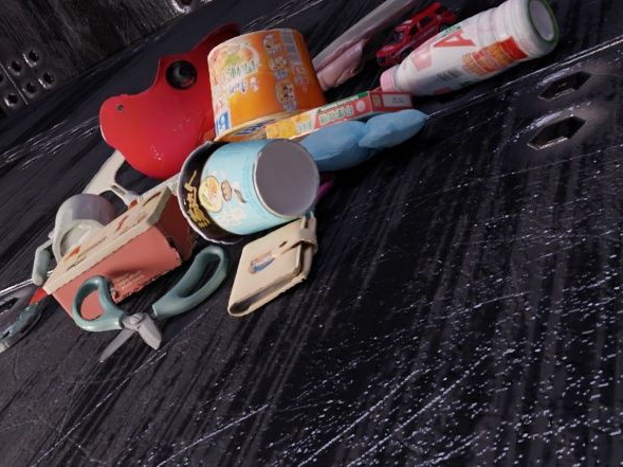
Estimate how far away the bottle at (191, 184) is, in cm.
117.1
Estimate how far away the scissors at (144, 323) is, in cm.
97.4
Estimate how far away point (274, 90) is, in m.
1.135
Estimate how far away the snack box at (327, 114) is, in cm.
109.9
